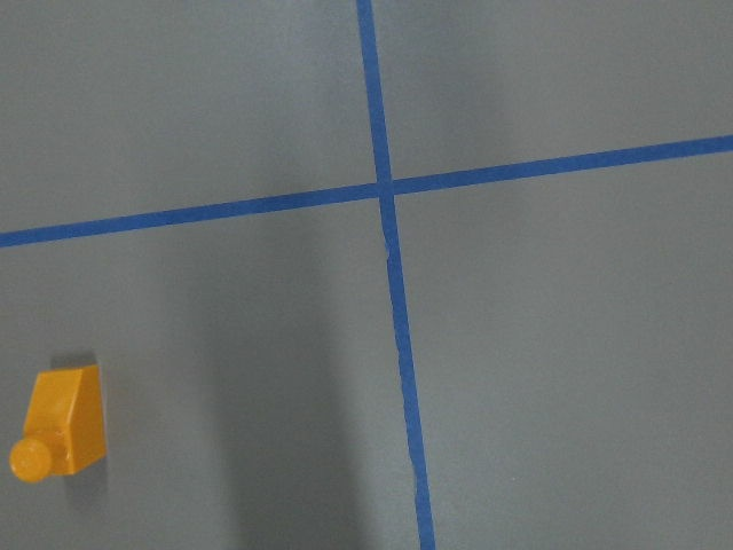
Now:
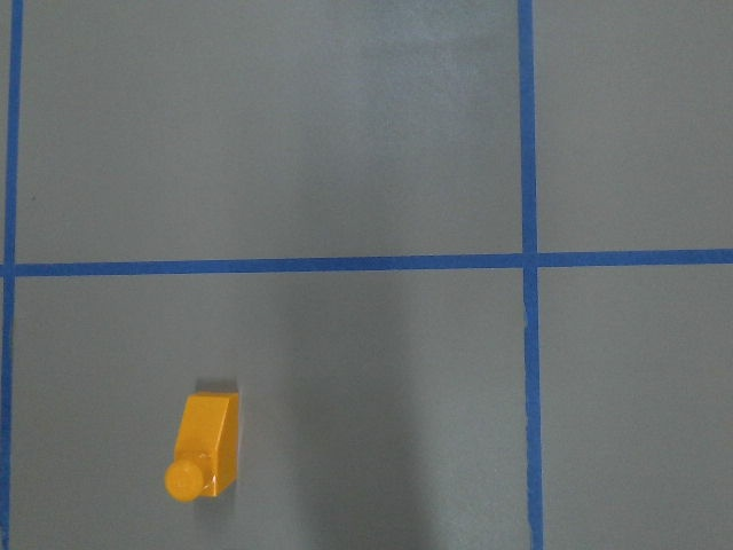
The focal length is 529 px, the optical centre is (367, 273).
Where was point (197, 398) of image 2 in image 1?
[48, 374]
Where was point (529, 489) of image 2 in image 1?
[408, 424]
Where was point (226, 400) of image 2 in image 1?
[78, 373]
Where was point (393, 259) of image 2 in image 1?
[244, 203]
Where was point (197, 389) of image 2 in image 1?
[52, 364]
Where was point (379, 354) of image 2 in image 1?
[241, 305]
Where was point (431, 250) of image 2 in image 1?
[282, 189]
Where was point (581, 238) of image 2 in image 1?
[434, 160]
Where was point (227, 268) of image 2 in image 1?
[69, 233]
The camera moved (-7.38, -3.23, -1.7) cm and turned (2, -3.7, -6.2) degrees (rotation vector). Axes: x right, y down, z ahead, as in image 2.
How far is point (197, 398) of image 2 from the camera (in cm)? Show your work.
In image 1: (48, 374)
Lens distortion: small
Without the rotation = (48, 374) rotated by (-2, 3.7, 6.2) degrees = (82, 357)
Parallax in x = 82 - 197 = -115 px
Pixels from centre = 82 - 367 = -285 px
Depth = (focal length * move right - pixels from centre * move ahead) / parallax = (529 * (-7.38) - (-285) * (-1.7)) / (-115) = (-3904.02 - 484.5) / (-115) = -4388.52 / (-115) = 38.2 cm
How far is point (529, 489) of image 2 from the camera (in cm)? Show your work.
In image 1: (408, 424)
Lens distortion: small
Without the rotation = (408, 424) rotated by (-2, 3.7, 6.2) degrees = (425, 451)
Parallax in x = 425 - 529 = -104 px
Pixels from centre = 425 - 367 = 58 px
Depth = (focal length * move right - pixels from centre * move ahead) / parallax = (529 * (-7.38) - 58 * (-1.7)) / (-104) = (-3904.02 - (-98.6)) / (-104) = -3805.42 / (-104) = 36.6 cm
